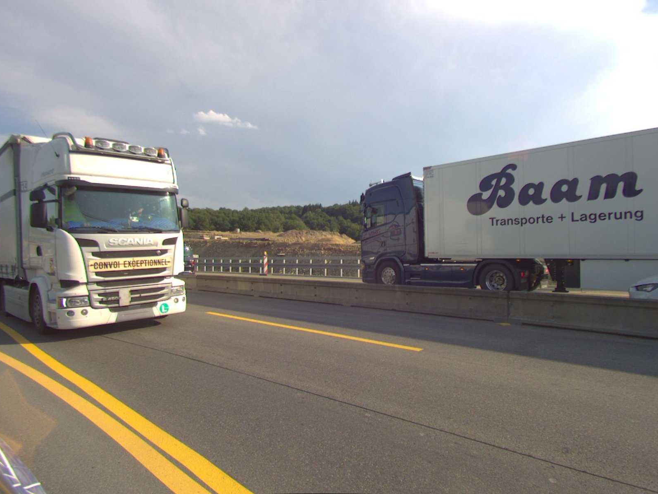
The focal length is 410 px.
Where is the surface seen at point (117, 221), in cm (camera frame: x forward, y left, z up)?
(820, 425, 49)

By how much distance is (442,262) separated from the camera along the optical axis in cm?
1293

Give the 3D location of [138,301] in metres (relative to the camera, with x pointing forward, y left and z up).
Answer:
(8.07, 3.77, -1.06)

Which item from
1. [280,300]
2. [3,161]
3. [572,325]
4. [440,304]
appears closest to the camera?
[572,325]

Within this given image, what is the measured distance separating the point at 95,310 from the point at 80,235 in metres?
1.36

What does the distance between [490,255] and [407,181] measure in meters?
3.70

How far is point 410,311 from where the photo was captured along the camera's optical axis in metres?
9.25

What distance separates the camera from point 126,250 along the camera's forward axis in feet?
26.0

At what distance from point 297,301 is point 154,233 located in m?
4.76

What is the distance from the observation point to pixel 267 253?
135 feet

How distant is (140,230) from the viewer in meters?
8.17

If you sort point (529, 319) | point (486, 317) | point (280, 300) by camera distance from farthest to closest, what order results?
point (280, 300)
point (486, 317)
point (529, 319)

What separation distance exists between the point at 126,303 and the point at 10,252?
3487mm

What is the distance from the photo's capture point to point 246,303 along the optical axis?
1211 cm

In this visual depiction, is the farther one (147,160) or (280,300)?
(280,300)

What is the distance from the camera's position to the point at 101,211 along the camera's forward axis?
9566 mm

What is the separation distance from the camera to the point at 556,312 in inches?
286

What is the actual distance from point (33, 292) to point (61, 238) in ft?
5.40

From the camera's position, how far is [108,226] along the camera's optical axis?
26.1ft

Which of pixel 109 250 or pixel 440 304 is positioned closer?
pixel 109 250

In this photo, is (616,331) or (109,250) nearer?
(616,331)

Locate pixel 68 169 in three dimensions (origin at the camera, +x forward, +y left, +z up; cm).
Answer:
(735, 469, 135)

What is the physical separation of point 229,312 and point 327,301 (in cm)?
258
